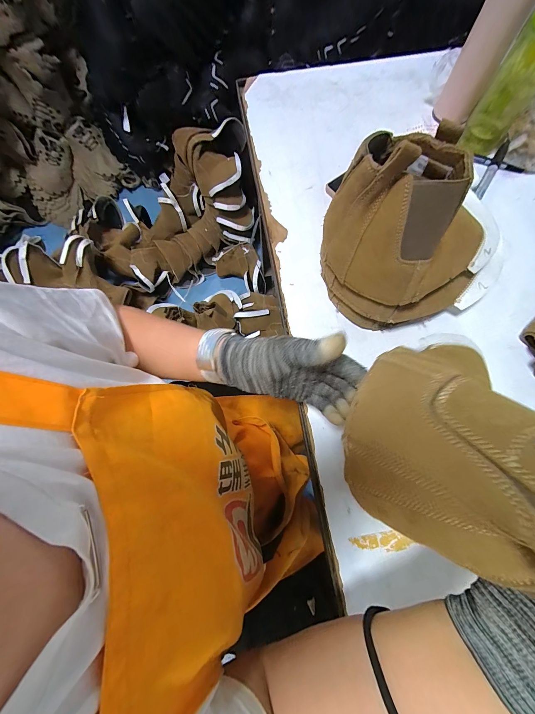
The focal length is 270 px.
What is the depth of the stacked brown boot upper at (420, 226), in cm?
31.9
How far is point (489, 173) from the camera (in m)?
0.44
